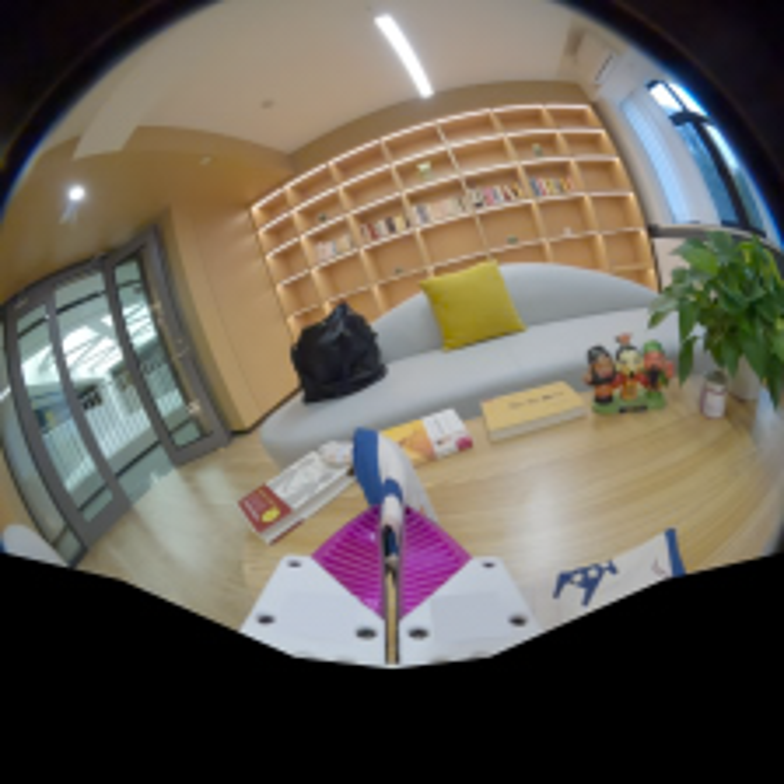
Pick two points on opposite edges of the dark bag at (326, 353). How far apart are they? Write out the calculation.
Physical span ≈ 36.7 cm
Edges: (294, 365), (377, 337)
Span in the image = √((377 - 294)² + (365 - 337)²) = 88 px
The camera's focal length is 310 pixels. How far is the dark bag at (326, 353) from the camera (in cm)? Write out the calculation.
Depth = focal length × physical span / span in the image = 310 × 36.7 / 88 = 129.3 cm
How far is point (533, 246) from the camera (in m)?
2.455
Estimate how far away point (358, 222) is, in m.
2.747
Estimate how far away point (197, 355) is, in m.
2.244
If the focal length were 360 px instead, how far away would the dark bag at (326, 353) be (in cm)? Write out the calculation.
Depth = focal length × physical span / span in the image = 360 × 36.7 / 88 = 150.1 cm
